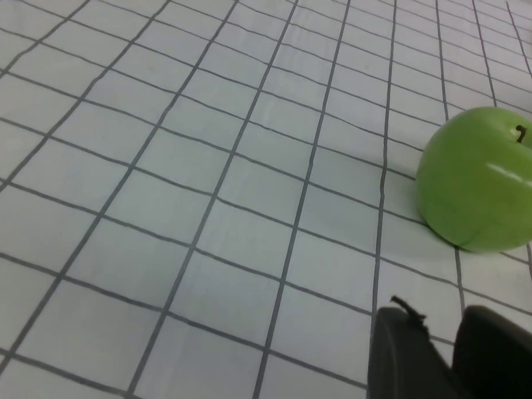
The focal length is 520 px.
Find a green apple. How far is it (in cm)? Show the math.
Position in the image: (492, 179)
Edge pixels: (454, 245), (530, 121)
Apparent size = sqrt((530 - 454)^2 + (245 - 121)^2) = 145 px
True size: about 8.0 cm
Depth = focal length * true size / apparent size = 520 * 8.0 / 145 = 28.7 cm
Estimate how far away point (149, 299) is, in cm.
23.6
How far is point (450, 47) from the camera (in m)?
0.509
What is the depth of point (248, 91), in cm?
36.9
